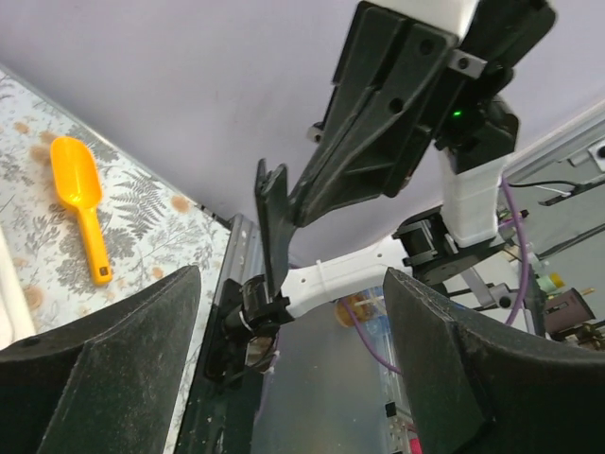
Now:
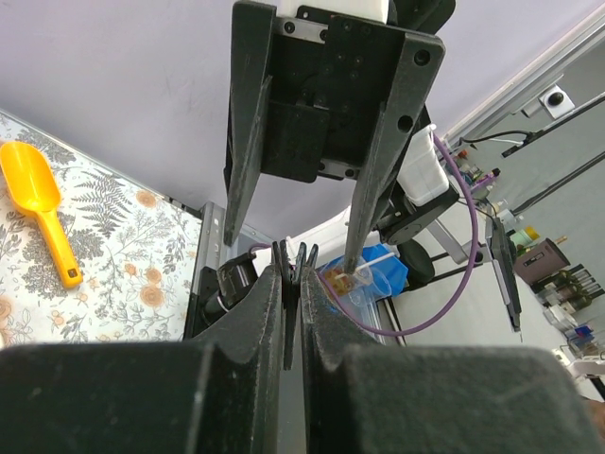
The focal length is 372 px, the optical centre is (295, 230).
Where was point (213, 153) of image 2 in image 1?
[250, 167]
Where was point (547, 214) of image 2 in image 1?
[575, 262]
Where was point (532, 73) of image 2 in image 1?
[584, 123]
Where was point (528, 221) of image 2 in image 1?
[554, 268]
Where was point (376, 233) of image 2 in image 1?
[409, 269]
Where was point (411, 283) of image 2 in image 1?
hidden
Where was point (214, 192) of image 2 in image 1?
[243, 205]
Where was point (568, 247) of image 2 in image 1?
[594, 300]
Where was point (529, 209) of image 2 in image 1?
[556, 255]
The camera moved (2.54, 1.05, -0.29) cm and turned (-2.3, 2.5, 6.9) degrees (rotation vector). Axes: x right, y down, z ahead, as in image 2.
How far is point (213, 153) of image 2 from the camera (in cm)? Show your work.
Same point in image 1: (250, 167)
Lens distortion: small
Without the rotation = (250, 167) rotated by (2.3, -2.5, -6.9) degrees = (225, 158)
Disparity in x = 225 - 213 = 12 px
Pixels from centre = 225 - 295 = -70 px
Depth = (focal length × move right - pixels from centre × move ahead) / disparity = (372 × 2.54 - (-70) × (-0.29)) / 12 = (944.88 - 20.3) / 12 = 924.58 / 12 = 77.0 cm
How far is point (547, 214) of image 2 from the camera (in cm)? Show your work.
Same point in image 1: (575, 262)
Lens distortion: small
Without the rotation = (575, 262) rotated by (2.3, -2.5, -6.9) degrees = (551, 214)
Disparity in x = 551 - 547 = 4 px, too small to triangulate
Estimated depth ≈ 249.9 cm
